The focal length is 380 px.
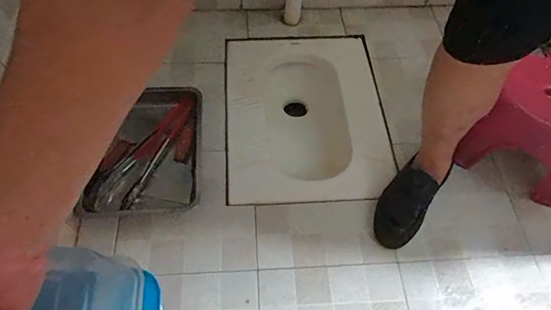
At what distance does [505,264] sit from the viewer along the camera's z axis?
838mm

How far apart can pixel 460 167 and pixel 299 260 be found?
0.457m

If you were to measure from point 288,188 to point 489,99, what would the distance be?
46.3cm

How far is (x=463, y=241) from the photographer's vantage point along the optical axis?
0.861 m

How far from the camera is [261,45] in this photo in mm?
1144

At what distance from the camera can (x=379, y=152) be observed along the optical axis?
38.04 inches

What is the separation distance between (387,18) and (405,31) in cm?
7.6

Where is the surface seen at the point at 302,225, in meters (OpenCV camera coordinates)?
(0.061, 0.159, 0.865)

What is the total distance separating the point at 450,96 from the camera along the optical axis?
26.11 inches

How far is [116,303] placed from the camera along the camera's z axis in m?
0.412

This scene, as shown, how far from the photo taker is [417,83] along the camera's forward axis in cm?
104.2

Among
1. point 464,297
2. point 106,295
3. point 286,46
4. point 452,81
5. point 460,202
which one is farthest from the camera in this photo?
point 286,46

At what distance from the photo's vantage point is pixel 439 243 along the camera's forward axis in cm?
85.1

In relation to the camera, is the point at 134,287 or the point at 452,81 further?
the point at 452,81

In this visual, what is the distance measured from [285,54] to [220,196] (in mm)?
513

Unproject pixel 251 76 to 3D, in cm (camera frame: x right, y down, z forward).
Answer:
(-7.1, -22.8, 111.7)

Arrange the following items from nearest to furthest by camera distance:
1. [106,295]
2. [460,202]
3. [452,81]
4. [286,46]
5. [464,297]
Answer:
[106,295]
[452,81]
[464,297]
[460,202]
[286,46]

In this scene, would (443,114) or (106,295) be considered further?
(443,114)

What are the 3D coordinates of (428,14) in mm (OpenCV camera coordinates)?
(444, -409, 1119)

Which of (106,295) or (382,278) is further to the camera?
(382,278)

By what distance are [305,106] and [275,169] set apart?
294 mm

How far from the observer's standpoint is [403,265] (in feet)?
2.684
